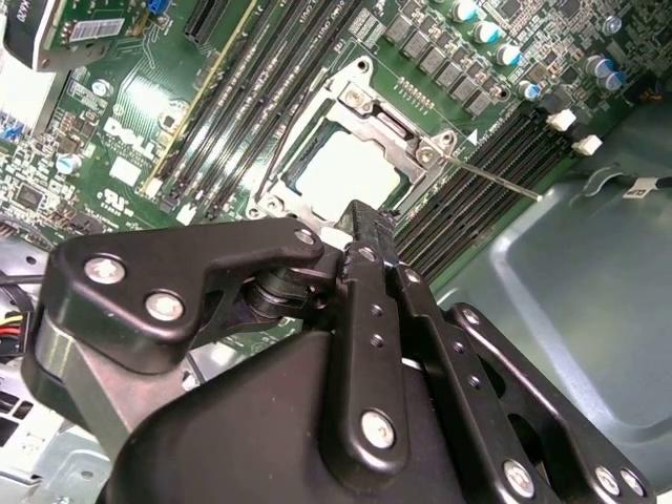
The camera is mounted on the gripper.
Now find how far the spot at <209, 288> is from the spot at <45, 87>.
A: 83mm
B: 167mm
B
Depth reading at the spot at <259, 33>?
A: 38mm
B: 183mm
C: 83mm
B
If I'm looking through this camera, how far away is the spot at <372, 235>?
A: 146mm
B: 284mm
A
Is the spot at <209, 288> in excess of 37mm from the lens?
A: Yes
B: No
A
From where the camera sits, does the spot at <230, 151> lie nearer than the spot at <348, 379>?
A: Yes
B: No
B
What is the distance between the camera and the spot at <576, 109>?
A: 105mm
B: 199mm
B
